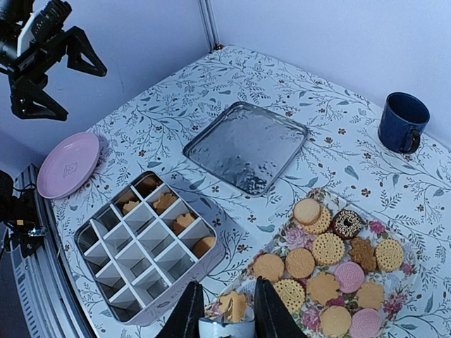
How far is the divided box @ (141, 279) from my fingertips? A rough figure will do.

~24 cm

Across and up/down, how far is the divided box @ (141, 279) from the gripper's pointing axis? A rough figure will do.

left: 11 cm; down: 16 cm

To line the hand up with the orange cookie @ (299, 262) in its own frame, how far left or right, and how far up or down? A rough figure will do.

right: 10 cm; down: 15 cm

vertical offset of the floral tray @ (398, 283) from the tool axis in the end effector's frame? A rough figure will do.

down: 16 cm

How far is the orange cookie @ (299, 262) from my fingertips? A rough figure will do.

~24 cm

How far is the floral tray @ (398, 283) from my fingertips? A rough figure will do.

~30 cm

